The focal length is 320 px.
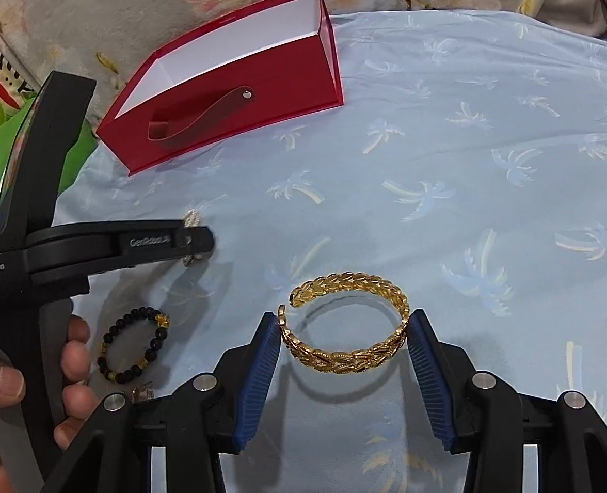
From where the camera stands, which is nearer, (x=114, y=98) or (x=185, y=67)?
(x=185, y=67)

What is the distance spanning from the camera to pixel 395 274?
16.9 cm

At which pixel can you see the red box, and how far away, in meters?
(229, 90), 0.322 meters

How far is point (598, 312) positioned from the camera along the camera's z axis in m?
0.11

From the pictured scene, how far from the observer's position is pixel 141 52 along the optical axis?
1.586 feet

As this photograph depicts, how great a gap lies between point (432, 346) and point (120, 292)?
250 millimetres

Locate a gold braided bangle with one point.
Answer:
[342,354]

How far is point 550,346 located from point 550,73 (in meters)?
0.37

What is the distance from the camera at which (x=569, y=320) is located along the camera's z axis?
0.11 metres

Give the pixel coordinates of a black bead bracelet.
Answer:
(134, 344)

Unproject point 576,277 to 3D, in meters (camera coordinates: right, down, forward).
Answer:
(0.144, 0.018, 0.124)

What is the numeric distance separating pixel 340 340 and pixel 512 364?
85mm

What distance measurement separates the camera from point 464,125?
0.24m

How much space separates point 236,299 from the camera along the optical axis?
0.20m

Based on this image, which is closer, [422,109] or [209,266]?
[209,266]

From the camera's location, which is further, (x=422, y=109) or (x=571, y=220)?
(x=422, y=109)

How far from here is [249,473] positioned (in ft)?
0.40

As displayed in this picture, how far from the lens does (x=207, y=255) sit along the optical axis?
232 millimetres

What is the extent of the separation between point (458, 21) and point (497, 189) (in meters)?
0.36

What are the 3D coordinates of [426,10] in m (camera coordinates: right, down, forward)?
(0.183, -0.382, 0.384)
